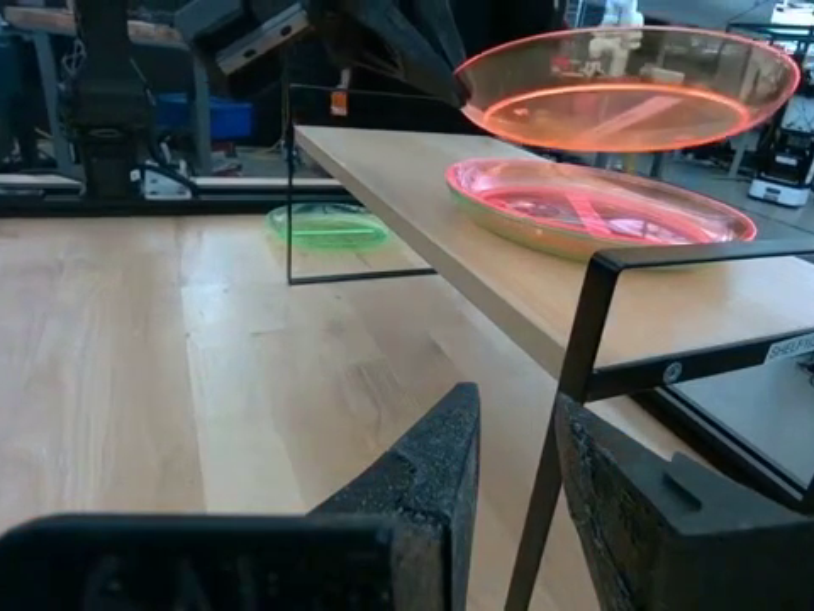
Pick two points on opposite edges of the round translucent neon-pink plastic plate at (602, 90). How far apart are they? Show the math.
True size ≈ 12.8 cm
Edges: (467, 89), (794, 89)
Size in the image = 794 - 467 = 327 px
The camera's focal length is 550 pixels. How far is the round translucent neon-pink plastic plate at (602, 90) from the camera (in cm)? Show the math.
Depth = focal length · true size / size in the image = 550 · 12.8 / 327 = 21.5 cm
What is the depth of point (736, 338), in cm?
18.0
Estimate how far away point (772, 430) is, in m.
1.79
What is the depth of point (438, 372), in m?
0.41
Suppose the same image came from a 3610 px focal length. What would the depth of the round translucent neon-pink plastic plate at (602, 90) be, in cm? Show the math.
Depth = focal length · true size / size in the image = 3610 · 12.8 / 327 = 141.3 cm
